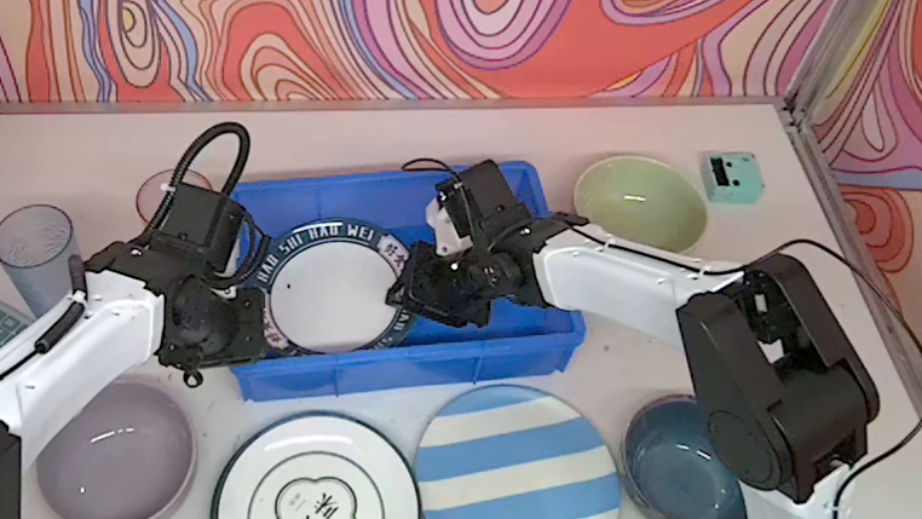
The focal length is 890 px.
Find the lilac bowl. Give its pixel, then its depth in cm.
(125, 467), 86.9 cm
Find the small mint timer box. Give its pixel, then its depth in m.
(735, 177), 1.135 m
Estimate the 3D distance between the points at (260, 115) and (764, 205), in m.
0.688
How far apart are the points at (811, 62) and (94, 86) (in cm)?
101.1
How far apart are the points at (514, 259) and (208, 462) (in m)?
0.388
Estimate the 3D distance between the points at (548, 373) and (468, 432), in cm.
11.7
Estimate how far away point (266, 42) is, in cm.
121.4
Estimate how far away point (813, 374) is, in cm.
56.5
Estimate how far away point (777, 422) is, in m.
0.544
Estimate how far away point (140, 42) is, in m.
1.198
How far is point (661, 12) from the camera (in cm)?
118.5
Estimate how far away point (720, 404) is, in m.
0.568
